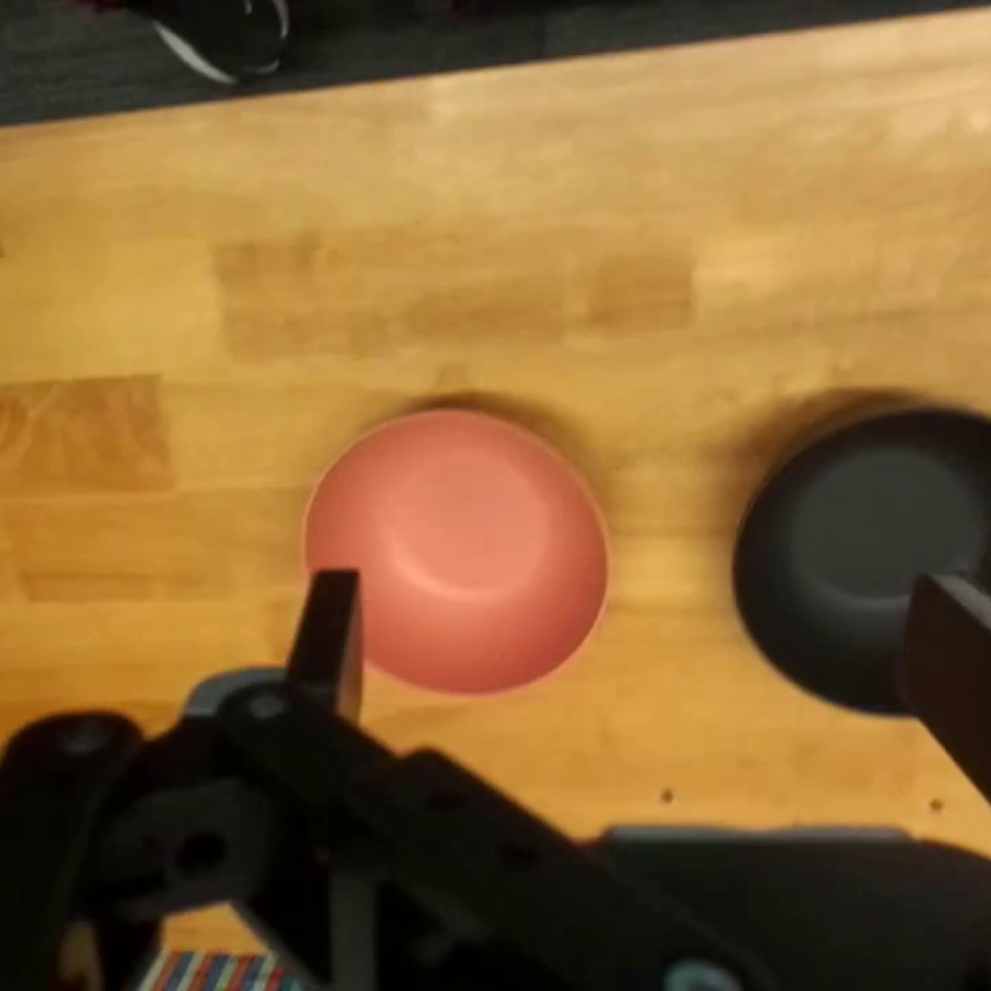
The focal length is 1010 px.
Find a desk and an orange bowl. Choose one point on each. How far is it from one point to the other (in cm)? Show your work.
Desk: pixel (659, 350), depth ≈ 56.3 cm
Orange bowl: pixel (460, 537), depth ≈ 62.3 cm
Difference across the image ≈ 15.3 cm
Depth difference = 62.3 − 56.3 = 6.0 cm
Distance = √(difference across the image² + depth difference²) = √(15.3² + 6.0²) = 16.4 cm
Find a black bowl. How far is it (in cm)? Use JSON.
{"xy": [887, 523], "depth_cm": 56.5}
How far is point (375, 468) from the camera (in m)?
0.614
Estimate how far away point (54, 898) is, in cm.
8.5
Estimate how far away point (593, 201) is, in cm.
54.2
